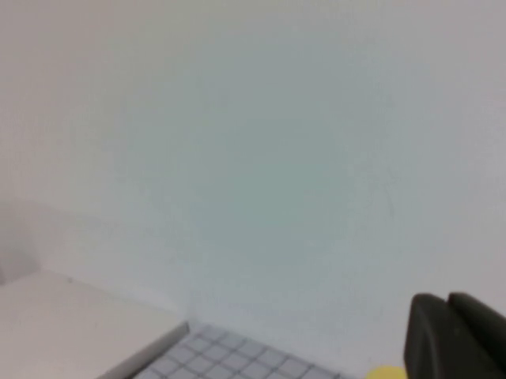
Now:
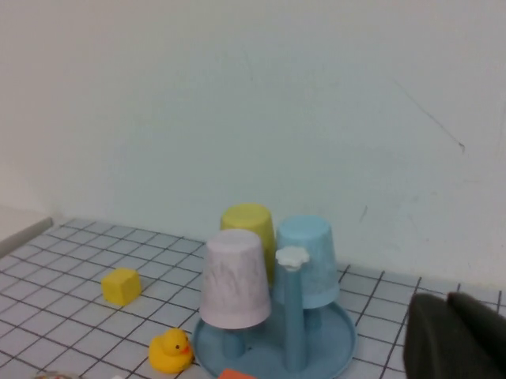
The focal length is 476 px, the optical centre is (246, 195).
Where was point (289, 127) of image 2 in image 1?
[445, 290]
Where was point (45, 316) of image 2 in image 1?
out of view
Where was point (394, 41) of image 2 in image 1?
out of view
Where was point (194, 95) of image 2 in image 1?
[338, 247]
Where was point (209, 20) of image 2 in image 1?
[357, 181]
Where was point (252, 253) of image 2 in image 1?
out of view
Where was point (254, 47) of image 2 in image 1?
[405, 210]
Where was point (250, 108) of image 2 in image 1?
[399, 266]
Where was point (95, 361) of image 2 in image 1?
out of view
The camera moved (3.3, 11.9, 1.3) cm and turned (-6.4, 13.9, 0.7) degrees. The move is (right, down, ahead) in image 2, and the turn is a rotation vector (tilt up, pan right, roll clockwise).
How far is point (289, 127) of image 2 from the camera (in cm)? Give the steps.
Match in image 1: (445, 290)
Lens distortion: small
Corrected for the turn = (445, 290) rotated by (6.4, -13.9, -0.7) degrees = (318, 229)
Disparity in y = 229 - 127 = 102 px
Pixels from centre = 229 - 195 = 34 px
Depth = (focal length × move down - pixels from centre × move ahead) / disparity = (476 × 11.9 - 34 × 1.3) / 102 = (5664.4 - 44.2) / 102 = 5620.2 / 102 = 55.1 cm
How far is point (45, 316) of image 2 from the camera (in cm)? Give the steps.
Match in image 1: out of view, so can't triangulate
Estimated depth ≈ 52.4 cm
